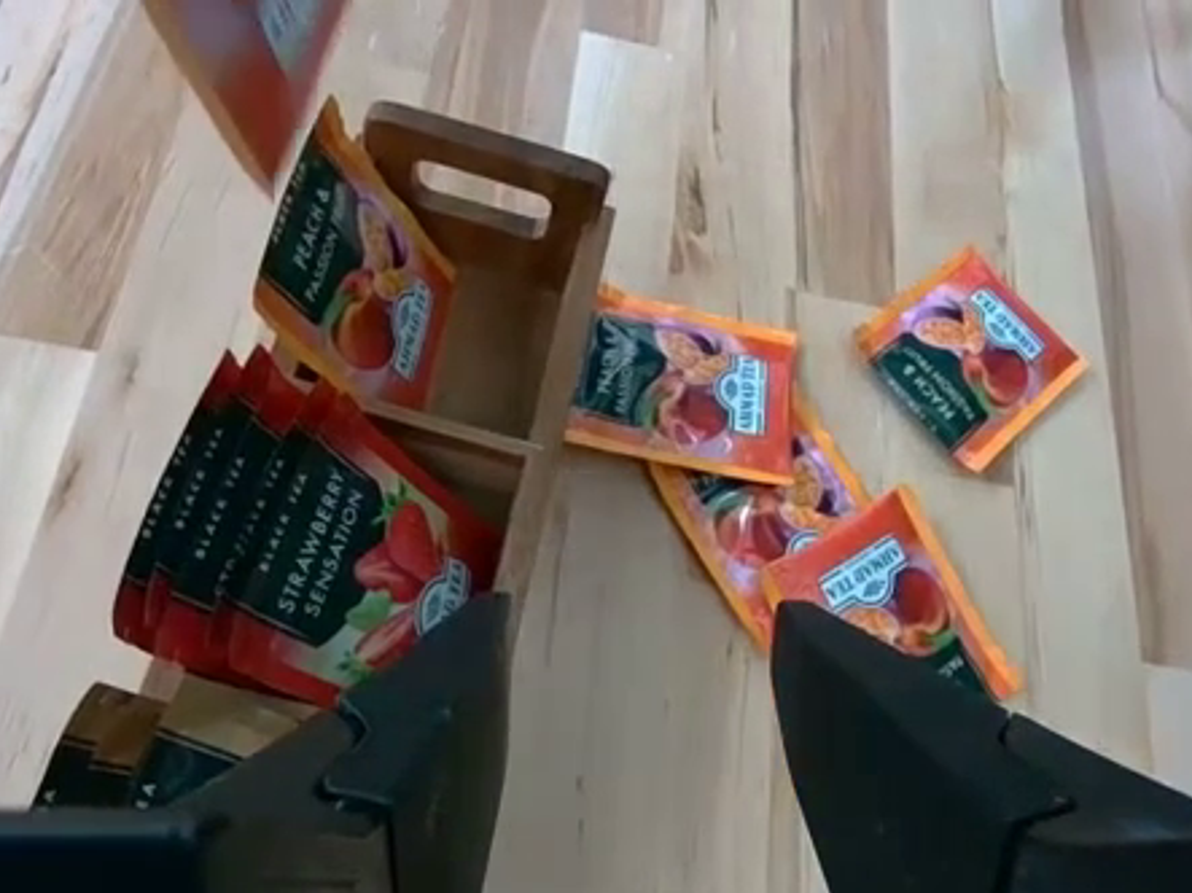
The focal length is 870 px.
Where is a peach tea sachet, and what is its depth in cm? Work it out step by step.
Position in the image: (967, 353)
Edge pixels: (908, 293), (1029, 419)
Size in the image = √((1029 - 908)² + (419 - 293)²) = 175 px
Actual size ≈ 6.4 cm
Depth = focal length × actual size / size in the image = 870 × 6.4 / 175 = 31.8 cm
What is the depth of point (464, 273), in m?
0.284
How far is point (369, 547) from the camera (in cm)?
21.0
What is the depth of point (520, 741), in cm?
25.0
